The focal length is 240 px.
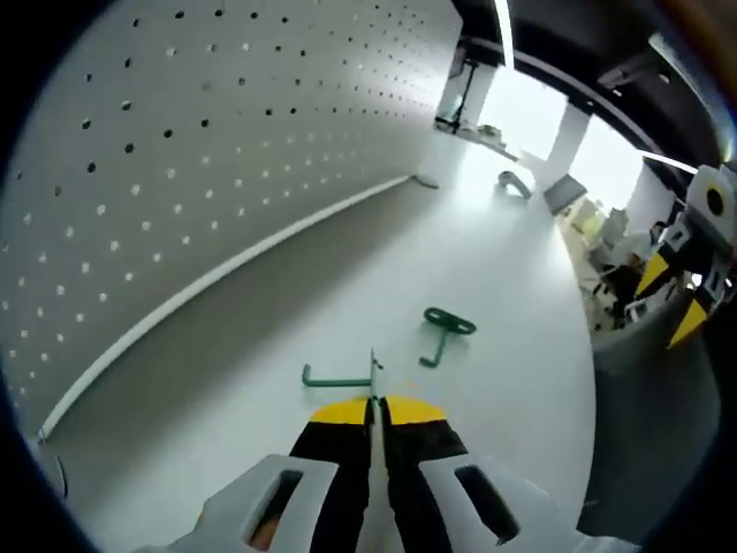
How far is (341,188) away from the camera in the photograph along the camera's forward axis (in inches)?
11.03

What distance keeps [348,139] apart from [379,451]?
0.280 meters

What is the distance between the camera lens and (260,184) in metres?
0.174

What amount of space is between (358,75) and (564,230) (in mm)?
4584

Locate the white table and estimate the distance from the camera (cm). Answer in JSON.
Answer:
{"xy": [508, 230], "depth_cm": 38.3}

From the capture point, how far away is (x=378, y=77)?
20.1 centimetres

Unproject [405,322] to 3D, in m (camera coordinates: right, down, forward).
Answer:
(0.027, 0.032, 0.193)

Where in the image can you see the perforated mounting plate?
(173, 150)

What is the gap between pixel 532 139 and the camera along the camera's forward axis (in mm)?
3548

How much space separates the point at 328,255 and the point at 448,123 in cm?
217.0

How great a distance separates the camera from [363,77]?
186 mm

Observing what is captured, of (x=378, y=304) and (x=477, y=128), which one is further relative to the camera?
(x=477, y=128)

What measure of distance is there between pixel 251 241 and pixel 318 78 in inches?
6.13

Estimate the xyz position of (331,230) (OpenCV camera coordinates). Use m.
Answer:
(-0.044, -0.055, 0.261)

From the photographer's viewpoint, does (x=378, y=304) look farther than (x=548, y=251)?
No

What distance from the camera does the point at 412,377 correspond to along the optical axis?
0.159 metres

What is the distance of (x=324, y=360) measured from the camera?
0.509 feet

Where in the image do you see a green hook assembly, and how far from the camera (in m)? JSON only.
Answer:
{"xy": [339, 383], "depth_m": 0.145}

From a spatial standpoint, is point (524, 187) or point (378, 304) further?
point (524, 187)

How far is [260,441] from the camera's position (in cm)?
10.7
